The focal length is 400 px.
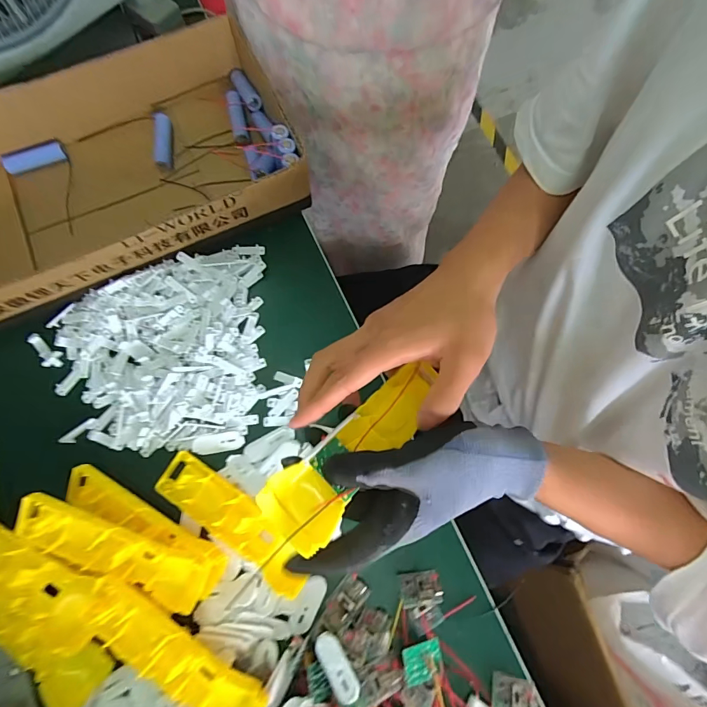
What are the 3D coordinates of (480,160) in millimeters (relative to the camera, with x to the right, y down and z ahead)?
(408, -621, 1290)

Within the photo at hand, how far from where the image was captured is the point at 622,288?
26.6cm

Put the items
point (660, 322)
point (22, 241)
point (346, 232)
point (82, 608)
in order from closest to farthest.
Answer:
point (660, 322)
point (82, 608)
point (22, 241)
point (346, 232)

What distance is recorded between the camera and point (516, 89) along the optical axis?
1312 millimetres

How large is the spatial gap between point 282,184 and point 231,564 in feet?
1.204

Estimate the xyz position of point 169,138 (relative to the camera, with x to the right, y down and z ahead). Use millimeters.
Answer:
(-210, -245, 458)

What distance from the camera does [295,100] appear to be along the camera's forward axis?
471 mm

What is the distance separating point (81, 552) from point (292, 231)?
1.211 ft

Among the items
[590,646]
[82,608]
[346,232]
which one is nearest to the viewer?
[82,608]

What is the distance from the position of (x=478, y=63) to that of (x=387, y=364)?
0.400 m

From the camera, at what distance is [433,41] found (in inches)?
15.11

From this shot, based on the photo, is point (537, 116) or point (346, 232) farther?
point (346, 232)

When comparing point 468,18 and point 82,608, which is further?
point 468,18

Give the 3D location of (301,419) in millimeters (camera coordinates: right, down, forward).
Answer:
(-35, 44, 265)

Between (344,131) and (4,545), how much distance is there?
0.526 metres

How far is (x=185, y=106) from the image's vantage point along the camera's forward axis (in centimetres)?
48.1

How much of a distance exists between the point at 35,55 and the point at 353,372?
20.32 inches

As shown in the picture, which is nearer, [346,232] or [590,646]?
[346,232]

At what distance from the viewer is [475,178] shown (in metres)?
1.304

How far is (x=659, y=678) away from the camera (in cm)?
52.7

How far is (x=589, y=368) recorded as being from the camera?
303 mm

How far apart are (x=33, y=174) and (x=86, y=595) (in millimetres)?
443

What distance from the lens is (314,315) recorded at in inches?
17.70
